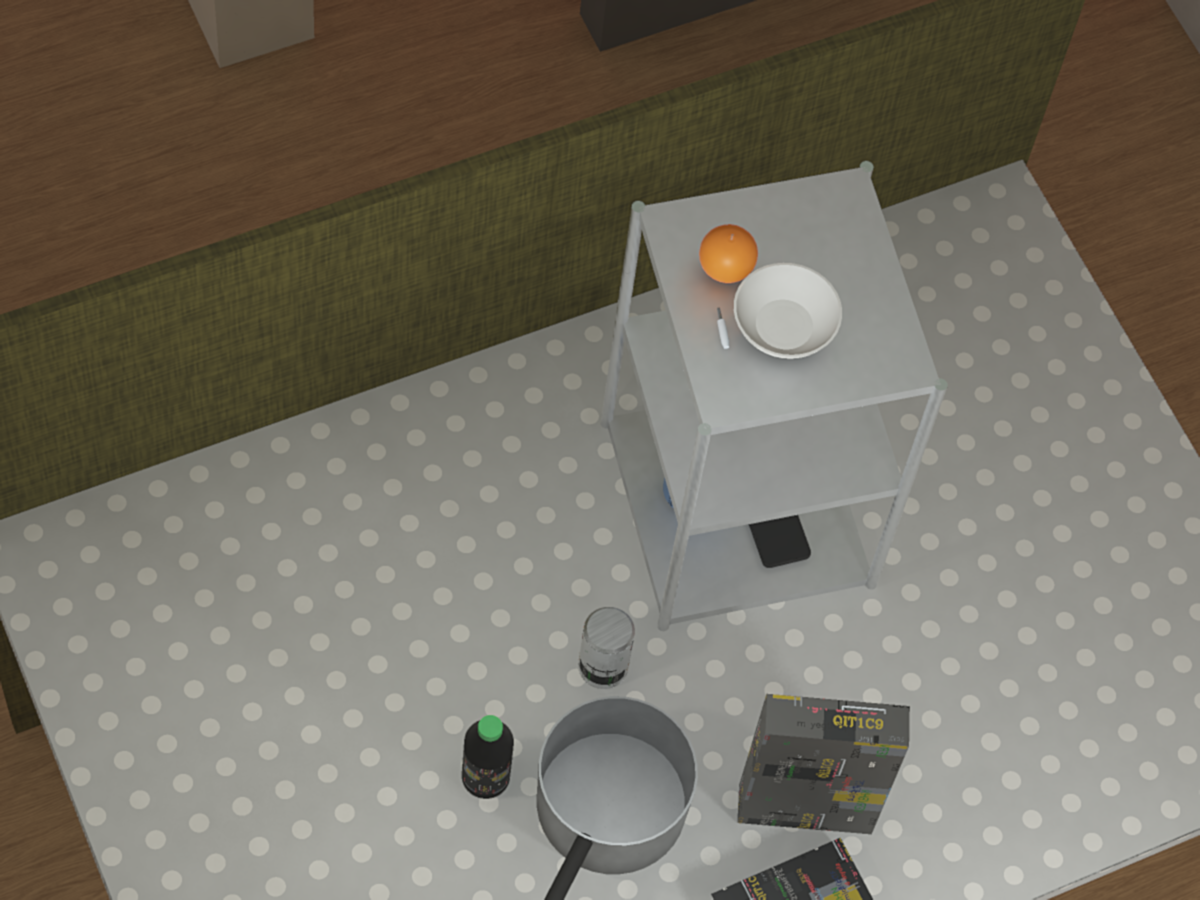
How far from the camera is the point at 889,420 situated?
4.109m

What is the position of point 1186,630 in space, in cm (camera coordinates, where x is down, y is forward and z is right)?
(24.2, 399.0, 78.8)

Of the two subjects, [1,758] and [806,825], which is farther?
[1,758]

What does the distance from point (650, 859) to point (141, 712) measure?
683 mm

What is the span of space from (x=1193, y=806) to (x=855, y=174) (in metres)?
0.956

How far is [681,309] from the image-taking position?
3524mm

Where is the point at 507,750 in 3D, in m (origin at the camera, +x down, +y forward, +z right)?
(0.375, 3.709, -0.115)

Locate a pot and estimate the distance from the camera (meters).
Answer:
(613,787), 3.825 meters

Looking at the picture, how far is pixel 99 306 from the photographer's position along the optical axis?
3.593 m

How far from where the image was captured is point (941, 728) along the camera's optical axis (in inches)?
153.50

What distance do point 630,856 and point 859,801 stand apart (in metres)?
0.295

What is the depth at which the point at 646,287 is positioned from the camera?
13.666 feet

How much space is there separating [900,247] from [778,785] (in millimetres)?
917

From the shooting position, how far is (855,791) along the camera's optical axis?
3.695 meters

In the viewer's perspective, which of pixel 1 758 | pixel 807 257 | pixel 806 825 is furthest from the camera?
pixel 1 758

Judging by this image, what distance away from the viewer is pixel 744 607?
3954 millimetres

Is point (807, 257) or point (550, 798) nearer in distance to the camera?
point (807, 257)

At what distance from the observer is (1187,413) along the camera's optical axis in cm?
495.4

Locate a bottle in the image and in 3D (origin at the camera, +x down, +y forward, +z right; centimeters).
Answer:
(487,757), at (38.3, 370.0, -14.0)
